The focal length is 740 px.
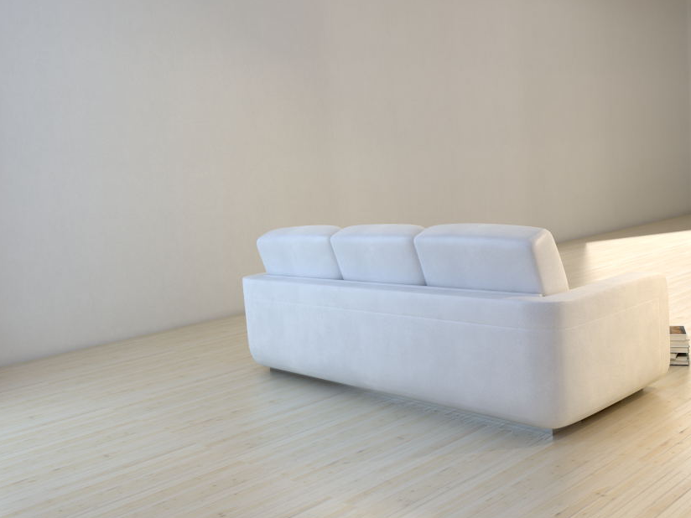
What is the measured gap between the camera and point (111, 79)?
18.4 feet

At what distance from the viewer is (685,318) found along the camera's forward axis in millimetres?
4904

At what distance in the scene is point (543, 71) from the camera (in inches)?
375

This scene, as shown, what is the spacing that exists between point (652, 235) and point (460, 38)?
379 centimetres

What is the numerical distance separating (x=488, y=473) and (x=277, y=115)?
4615 millimetres

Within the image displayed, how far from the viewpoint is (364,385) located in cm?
371

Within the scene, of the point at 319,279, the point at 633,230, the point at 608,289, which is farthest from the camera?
the point at 633,230

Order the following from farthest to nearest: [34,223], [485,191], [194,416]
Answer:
[485,191] → [34,223] → [194,416]

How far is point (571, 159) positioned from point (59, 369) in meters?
7.40

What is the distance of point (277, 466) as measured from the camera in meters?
2.92

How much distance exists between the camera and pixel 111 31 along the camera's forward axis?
5.60 meters

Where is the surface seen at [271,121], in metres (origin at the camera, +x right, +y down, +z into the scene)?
(-0.66, -1.22, 6.63)

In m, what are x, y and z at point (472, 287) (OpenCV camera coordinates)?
(0.55, 0.12, 3.26)

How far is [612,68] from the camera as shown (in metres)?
10.7

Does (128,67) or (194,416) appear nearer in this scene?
(194,416)

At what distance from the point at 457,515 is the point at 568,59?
8668 millimetres

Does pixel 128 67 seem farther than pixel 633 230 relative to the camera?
No

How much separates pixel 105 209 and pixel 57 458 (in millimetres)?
2757

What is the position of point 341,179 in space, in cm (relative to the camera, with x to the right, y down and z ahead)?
(-4, -77, 722)

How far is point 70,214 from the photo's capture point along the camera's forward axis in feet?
17.8

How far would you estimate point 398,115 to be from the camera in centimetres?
774

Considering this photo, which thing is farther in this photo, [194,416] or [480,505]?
[194,416]

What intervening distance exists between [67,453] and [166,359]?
1.70m
